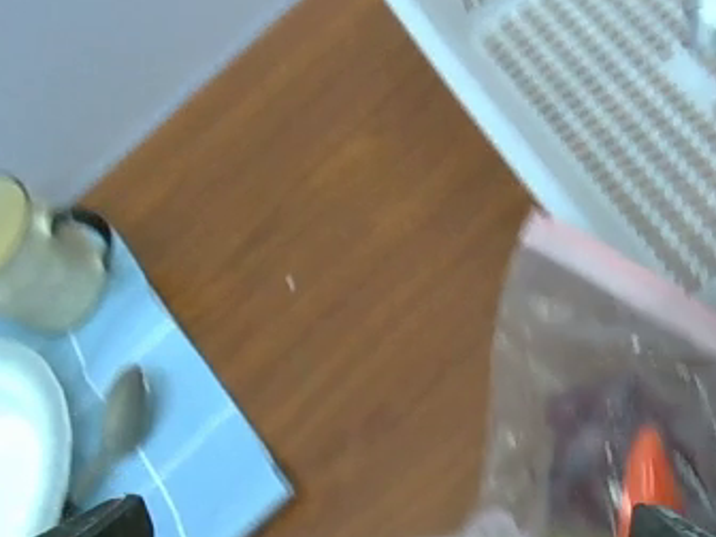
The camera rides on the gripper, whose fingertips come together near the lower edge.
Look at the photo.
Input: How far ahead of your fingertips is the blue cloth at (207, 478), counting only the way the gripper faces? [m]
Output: 0.220 m
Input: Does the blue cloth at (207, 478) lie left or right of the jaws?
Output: left
